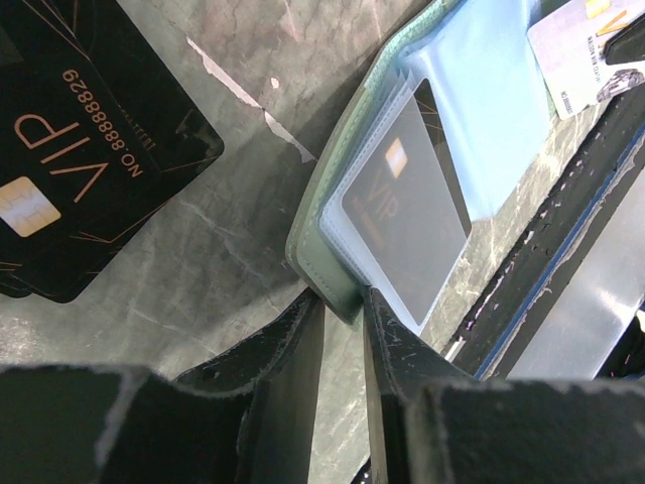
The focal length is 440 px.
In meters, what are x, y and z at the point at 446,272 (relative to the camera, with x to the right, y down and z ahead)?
(0.055, 0.014, 0.188)

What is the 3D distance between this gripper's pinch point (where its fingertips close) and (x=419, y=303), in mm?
42

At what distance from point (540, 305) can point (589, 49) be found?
0.20 meters

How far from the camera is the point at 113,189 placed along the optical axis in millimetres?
102

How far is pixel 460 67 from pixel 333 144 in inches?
2.40

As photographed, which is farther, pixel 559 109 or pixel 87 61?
pixel 559 109

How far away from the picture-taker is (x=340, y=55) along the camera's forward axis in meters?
0.13

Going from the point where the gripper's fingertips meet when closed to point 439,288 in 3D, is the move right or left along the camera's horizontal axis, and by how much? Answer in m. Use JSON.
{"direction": "right", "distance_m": 0.044}

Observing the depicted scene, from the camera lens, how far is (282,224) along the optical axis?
14.5 centimetres

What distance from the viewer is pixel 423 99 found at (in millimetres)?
142

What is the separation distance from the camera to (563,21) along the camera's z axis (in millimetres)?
164

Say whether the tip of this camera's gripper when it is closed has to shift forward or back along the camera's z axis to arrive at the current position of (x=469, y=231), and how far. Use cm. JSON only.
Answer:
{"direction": "forward", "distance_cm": 4.6}

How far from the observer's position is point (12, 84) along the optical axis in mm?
84

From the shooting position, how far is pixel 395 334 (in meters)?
0.10

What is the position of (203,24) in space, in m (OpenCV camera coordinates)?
(-0.028, -0.051, 0.105)

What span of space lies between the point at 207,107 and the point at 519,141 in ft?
0.47

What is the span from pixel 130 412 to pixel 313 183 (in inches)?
3.72

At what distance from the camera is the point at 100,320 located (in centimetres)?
12.2

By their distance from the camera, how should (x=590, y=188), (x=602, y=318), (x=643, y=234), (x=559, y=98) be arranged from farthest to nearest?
(x=602, y=318) > (x=643, y=234) > (x=590, y=188) > (x=559, y=98)

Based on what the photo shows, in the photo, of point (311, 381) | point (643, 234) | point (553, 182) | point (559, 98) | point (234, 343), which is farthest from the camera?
point (643, 234)

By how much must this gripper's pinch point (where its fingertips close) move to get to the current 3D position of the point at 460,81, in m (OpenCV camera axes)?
(0.041, -0.076, 0.002)

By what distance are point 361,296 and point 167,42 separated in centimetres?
9.1

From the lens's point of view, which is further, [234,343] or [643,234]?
[643,234]

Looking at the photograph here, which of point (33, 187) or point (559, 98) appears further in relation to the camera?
point (559, 98)

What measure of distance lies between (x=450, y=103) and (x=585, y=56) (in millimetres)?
85

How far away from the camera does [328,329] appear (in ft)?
0.60

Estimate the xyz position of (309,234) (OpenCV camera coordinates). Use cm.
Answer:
(-0.3, -0.2, 12.2)
